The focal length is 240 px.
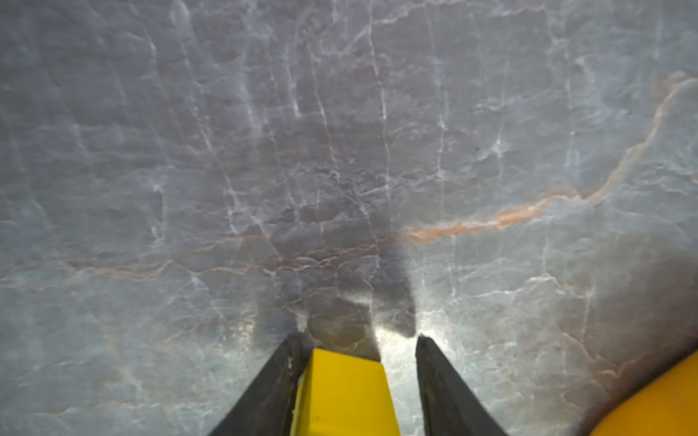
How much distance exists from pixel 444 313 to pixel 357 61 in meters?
0.09

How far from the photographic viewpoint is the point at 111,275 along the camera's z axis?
0.08m

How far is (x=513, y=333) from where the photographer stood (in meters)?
0.11

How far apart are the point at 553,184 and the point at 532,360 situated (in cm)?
7.8

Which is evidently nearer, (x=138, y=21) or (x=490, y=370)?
(x=138, y=21)

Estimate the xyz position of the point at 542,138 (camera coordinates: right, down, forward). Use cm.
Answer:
(6.7, -2.5, 8.5)

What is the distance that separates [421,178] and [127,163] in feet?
0.30

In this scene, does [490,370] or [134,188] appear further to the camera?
[490,370]

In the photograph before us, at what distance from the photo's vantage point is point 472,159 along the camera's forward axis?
8.5 centimetres

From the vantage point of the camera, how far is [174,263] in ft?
0.27

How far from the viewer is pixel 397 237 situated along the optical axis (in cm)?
8.9

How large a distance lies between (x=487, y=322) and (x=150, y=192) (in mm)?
133

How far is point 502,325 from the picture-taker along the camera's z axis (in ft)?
0.35

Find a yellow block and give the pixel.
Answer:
[344, 392]

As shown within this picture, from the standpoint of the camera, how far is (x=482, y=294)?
3.95 inches

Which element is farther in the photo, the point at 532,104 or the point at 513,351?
the point at 513,351

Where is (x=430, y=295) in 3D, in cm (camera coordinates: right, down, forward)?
(3.1, 3.0, 9.8)

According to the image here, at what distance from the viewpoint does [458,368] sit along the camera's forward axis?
110 millimetres
